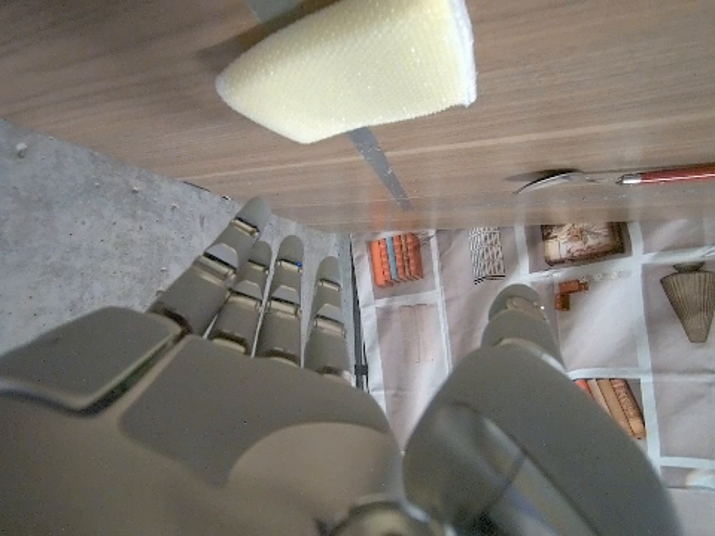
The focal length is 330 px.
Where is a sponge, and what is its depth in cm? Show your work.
Pixel: (367, 66)
Opposite edges: (221, 97), (472, 36)
Span in the image = √((472 − 221)² + (97 − 36)²) = 258 px
True span ≈ 10.5 cm
Depth = focal length × true span ÷ span in the image = 330 × 10.5 ÷ 258 = 13.4 cm
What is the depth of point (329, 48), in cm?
12.4
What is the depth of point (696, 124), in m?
0.23
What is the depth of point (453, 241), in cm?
76.5
